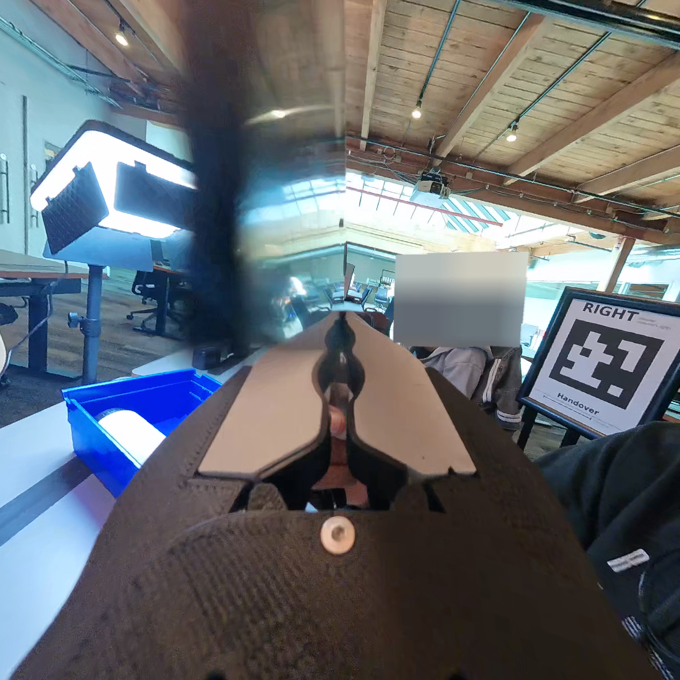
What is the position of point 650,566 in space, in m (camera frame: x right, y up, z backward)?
(0.289, -0.211, -0.265)

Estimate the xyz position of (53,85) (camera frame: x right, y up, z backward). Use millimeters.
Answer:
(-4021, 3564, -4001)

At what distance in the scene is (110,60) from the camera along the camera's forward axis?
13.252ft

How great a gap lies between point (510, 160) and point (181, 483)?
5.968 metres

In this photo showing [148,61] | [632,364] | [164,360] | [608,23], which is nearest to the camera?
[632,364]

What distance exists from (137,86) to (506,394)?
6.485 m

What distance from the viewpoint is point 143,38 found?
145.66 inches

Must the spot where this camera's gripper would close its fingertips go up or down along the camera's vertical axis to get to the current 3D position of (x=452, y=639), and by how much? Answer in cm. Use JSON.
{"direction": "down", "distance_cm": 5.0}

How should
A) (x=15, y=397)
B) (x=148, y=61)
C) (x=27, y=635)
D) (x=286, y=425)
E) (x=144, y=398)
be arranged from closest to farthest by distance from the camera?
(x=286, y=425)
(x=27, y=635)
(x=144, y=398)
(x=15, y=397)
(x=148, y=61)

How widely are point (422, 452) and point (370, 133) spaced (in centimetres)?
576.4

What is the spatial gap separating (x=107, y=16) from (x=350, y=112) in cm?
314.9

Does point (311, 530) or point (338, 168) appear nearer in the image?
point (311, 530)

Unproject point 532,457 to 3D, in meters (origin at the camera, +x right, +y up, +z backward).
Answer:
(1.635, -0.998, -2.424)

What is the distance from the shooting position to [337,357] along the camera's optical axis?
0.132 meters

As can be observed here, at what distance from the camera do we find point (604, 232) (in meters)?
4.793

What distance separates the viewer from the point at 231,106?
2.83 inches

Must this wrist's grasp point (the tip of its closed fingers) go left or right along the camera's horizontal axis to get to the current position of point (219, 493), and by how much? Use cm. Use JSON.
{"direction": "left", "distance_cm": 2.5}

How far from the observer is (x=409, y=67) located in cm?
317.6

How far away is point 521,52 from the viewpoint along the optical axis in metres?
2.375

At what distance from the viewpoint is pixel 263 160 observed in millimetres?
82

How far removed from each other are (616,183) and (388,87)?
344.7 cm

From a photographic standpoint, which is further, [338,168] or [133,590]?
[338,168]

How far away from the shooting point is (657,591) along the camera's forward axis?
0.254 m

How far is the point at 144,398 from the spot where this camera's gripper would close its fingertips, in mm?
546

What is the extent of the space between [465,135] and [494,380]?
457.2 centimetres

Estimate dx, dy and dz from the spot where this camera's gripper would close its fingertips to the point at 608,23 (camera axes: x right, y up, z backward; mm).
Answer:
(1717, 2013, -1677)

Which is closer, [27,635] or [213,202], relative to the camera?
[213,202]
